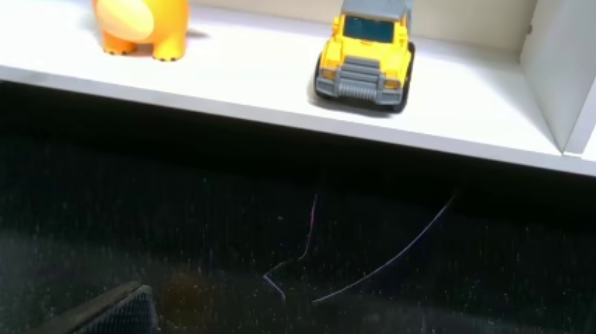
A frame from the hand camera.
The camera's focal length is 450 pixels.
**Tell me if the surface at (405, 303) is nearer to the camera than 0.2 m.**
Nope

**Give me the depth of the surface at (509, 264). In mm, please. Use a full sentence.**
Seen from the camera, the surface at (509, 264) lies at a depth of 316 mm.

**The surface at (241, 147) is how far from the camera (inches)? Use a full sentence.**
The z-distance from the camera to the surface at (241, 147) is 17.0 in.

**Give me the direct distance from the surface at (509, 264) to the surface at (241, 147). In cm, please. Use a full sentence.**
Going straight from the surface at (509, 264) to the surface at (241, 147) covers 25.3 cm.

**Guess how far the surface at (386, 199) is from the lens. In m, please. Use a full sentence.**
The camera is separated from the surface at (386, 199) by 0.376 m.

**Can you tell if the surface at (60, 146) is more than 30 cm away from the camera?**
Yep

